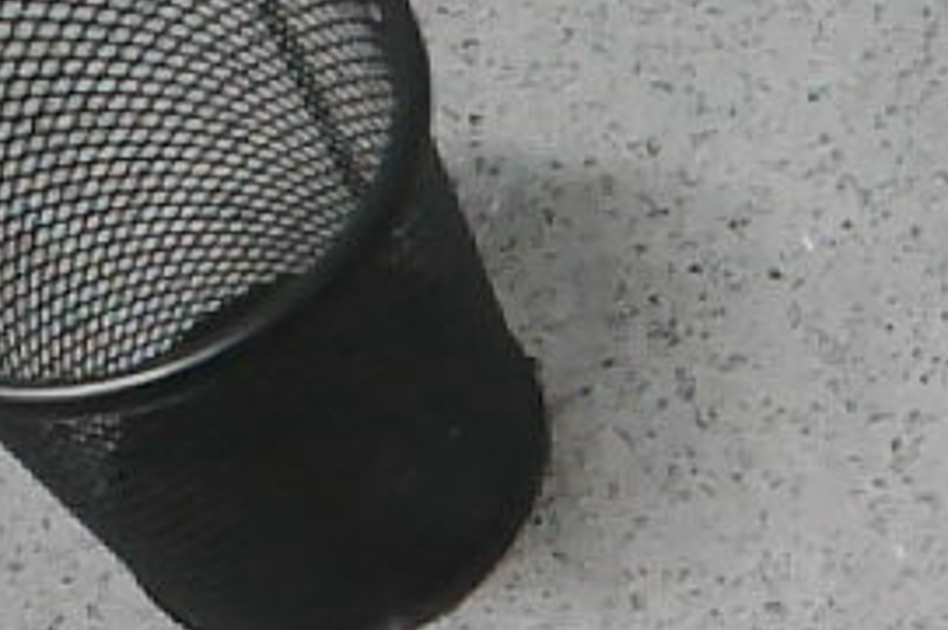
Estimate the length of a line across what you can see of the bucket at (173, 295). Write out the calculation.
Real size ≈ 8.3 cm
Edge pixels: (33, 470), (413, 17)
Size in pixels = sqrt((413 - 33)^2 + (470 - 17)^2) = 591 px
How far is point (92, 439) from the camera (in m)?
0.229
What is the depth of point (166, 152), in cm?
29.4
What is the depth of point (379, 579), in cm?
28.8
